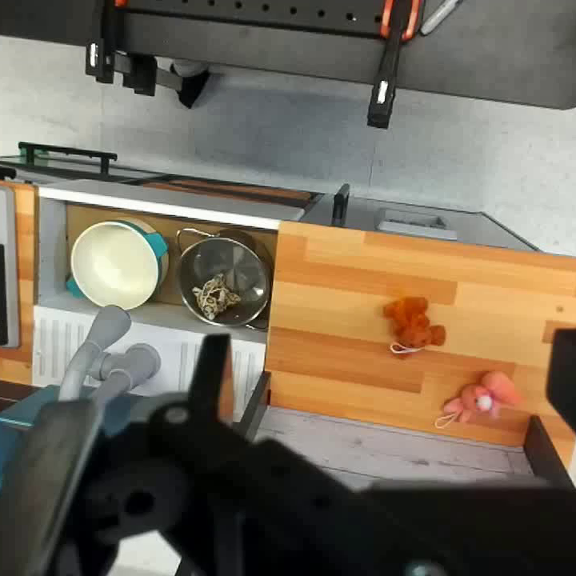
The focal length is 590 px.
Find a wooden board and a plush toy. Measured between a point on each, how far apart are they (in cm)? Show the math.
Wooden board: pixel (508, 294), depth ~ 69.3 cm
Plush toy: pixel (415, 333), depth ~ 67.7 cm
Difference across the image ~ 12.1 cm
Depth difference = 69.3 - 67.7 = 1.6 cm
Total distance = sqrt(difference across the image**2 + depth difference**2) = sqrt(12.1**2 + 1.6**2) = 12.2 cm
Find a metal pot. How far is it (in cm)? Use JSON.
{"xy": [223, 254], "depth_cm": 84.5}
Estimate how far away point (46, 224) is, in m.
0.837
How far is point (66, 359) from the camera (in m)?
0.836
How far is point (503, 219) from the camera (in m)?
1.212
